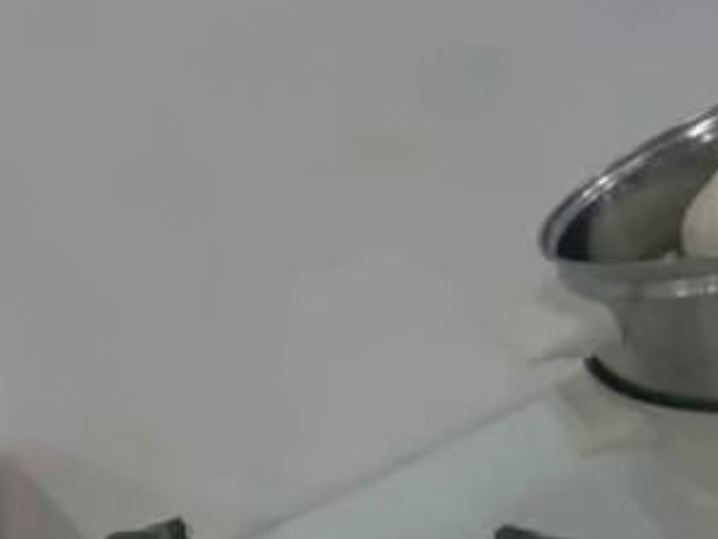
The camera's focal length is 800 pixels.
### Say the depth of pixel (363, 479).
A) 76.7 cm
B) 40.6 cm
A

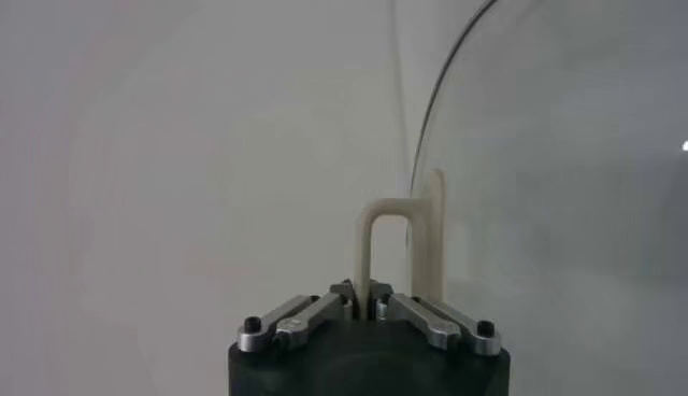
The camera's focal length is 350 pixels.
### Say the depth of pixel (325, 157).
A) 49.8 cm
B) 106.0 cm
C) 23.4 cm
A

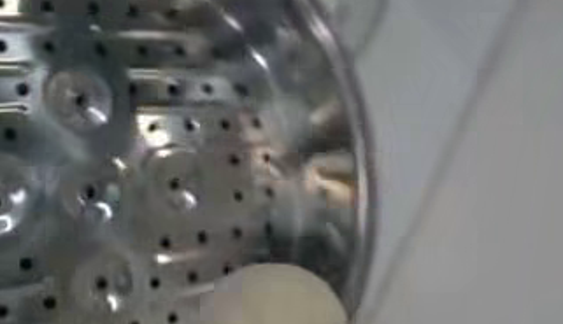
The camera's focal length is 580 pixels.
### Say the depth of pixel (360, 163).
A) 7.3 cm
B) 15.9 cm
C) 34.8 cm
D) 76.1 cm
C

